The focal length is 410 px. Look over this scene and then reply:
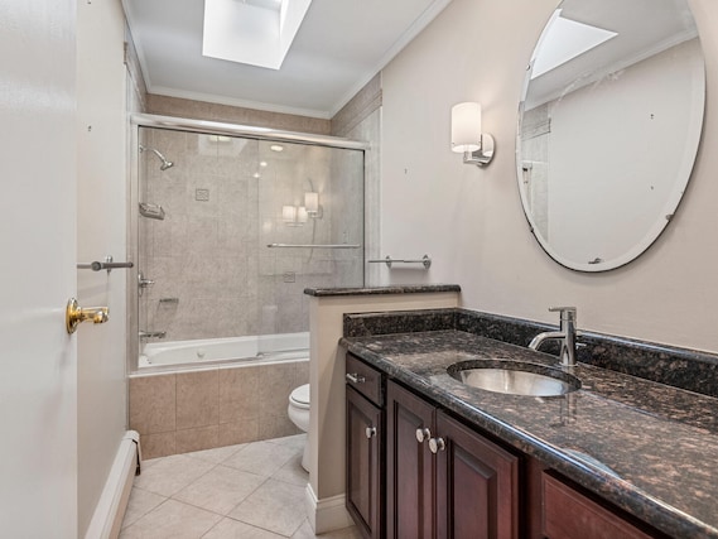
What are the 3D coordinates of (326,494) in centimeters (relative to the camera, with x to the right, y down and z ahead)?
(-14, 96, 173)

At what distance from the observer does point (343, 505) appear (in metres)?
1.75

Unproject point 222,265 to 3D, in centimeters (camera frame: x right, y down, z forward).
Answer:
(-110, -3, 324)

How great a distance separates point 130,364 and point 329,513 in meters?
1.45

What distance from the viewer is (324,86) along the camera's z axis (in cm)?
317

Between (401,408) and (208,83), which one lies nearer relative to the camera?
(401,408)

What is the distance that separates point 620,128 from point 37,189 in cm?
147

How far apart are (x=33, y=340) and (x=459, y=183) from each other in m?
1.75

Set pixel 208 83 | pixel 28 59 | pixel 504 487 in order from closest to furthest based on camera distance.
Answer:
pixel 28 59
pixel 504 487
pixel 208 83

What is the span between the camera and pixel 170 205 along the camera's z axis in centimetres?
315

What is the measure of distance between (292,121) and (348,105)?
2.13ft

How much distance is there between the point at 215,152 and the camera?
3.16 m

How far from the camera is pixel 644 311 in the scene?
1.18 metres

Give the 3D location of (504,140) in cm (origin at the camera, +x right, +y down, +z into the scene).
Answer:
(60, -54, 170)

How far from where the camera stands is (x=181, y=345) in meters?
3.05

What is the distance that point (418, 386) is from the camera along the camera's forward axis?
111cm

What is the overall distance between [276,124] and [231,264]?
137 cm

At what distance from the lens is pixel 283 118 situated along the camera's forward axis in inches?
145

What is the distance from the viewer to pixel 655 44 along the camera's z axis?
116cm

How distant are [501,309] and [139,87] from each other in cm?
280

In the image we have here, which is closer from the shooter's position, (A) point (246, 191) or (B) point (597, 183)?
(B) point (597, 183)

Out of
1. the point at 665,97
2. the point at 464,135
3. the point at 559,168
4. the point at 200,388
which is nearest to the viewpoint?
the point at 665,97

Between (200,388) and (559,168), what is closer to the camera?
(559,168)
